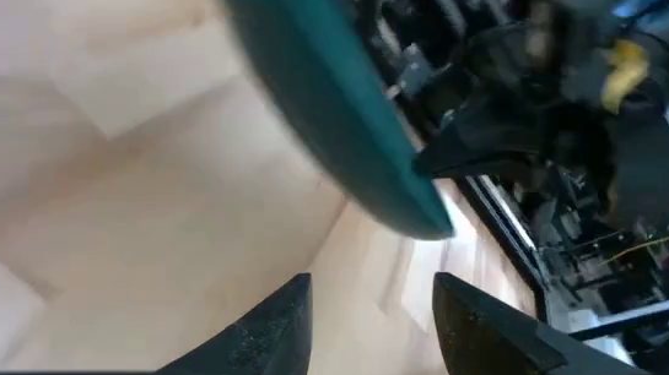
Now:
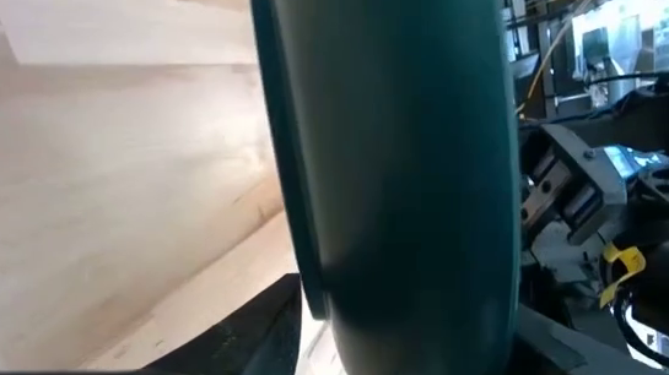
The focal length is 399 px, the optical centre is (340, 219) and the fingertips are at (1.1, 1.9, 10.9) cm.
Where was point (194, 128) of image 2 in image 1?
[242, 143]
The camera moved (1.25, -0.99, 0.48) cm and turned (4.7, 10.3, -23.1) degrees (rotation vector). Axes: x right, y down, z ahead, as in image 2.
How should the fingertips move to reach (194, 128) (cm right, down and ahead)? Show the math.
Match in image 1: (242, 143)
Lens distortion: small
With the camera's turn undone = (242, 143) rotated by (-4.7, -10.3, 23.1) degrees = (200, 124)
Shift in x = 200 - 194 = 6 px, too small to triangulate
Depth by eye ≈ 28.1 cm
Right of the camera = (x - centre x) * depth / focal length = (194 - 340) * 28.1 / 399 = -10.3 cm
Down from the camera = (y - centre y) * depth / focal length = (128 - 219) * 28.1 / 399 = -6.4 cm
From the fingertips = (right, down, depth) - fingertips = (-10.3, -6.4, 28.1) - (1.1, 1.9, 10.9) = (-11.4, -8.3, 17.2) cm
If I closed now, would that point be between the fingertips? no
